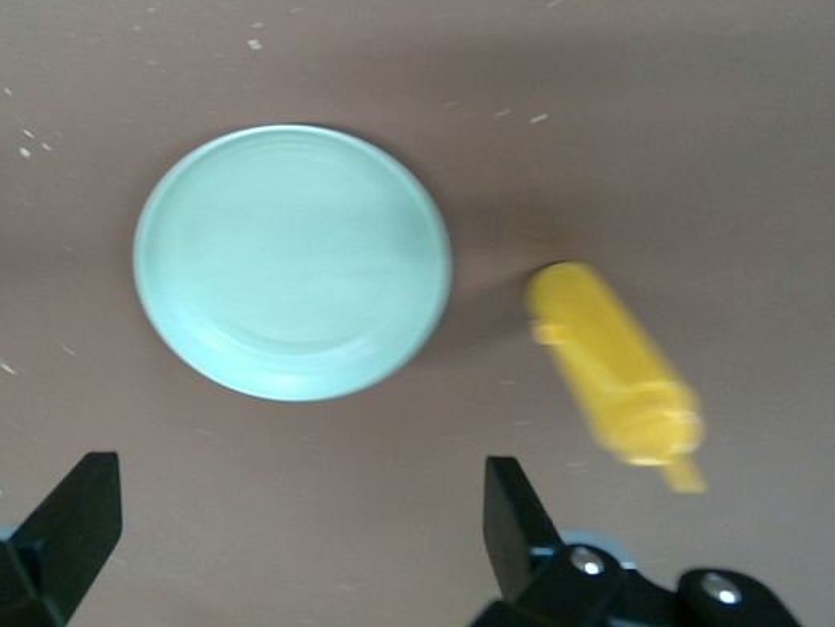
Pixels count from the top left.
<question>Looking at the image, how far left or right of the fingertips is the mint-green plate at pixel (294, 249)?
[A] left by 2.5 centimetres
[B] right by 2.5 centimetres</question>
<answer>[A]</answer>
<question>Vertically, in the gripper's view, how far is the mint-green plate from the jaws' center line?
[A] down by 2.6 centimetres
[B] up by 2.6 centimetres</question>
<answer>[B]</answer>
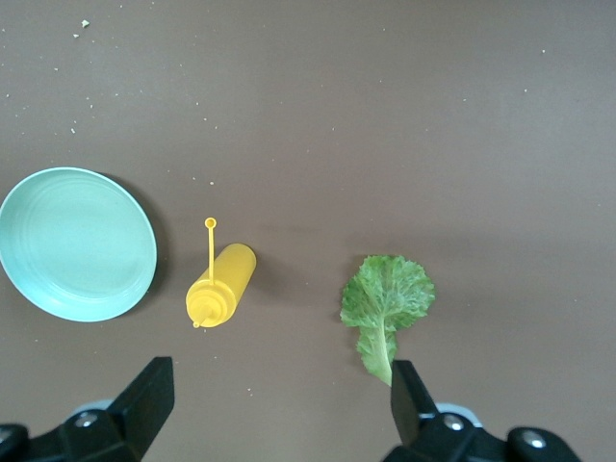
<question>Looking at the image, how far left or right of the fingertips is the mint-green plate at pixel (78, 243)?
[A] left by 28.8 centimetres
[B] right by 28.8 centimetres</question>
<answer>[A]</answer>
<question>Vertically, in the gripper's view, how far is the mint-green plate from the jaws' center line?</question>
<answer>up by 0.9 centimetres</answer>
